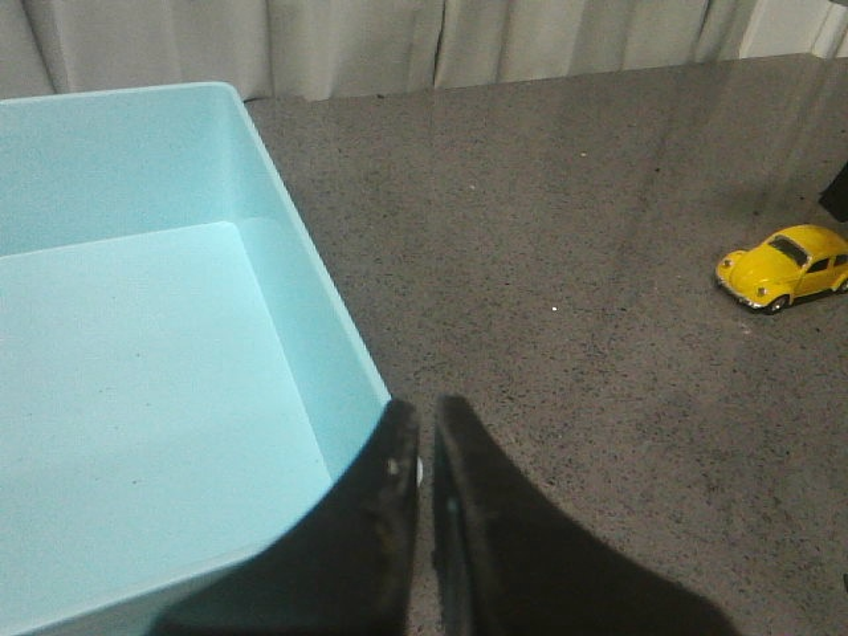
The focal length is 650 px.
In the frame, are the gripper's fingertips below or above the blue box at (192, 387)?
Below.
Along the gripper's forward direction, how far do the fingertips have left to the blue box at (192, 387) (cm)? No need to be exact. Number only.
22
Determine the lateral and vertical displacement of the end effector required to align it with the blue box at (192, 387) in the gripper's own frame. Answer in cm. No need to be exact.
left by 12, down by 10
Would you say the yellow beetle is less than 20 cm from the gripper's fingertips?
No.
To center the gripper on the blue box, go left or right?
left
